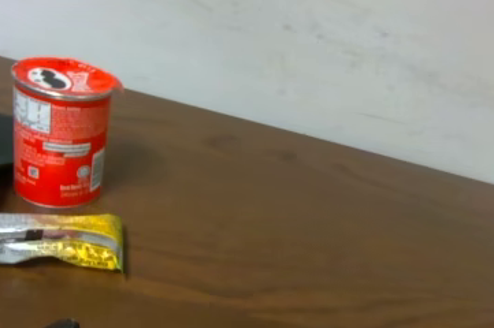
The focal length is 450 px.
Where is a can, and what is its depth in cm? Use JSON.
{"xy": [65, 89], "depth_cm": 31.9}
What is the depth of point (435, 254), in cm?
47.1
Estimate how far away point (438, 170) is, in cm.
67.6
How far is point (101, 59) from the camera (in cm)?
57.5
